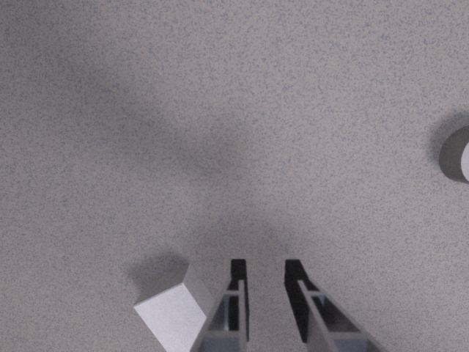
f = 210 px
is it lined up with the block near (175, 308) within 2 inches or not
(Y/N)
N
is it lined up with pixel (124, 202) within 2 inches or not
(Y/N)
N
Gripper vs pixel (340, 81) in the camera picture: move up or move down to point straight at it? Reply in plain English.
I'd say up.
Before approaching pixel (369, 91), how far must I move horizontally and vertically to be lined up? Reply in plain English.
Shift 4 inches right and 4 inches up.
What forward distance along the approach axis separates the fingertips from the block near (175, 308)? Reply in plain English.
Close to 2 inches.
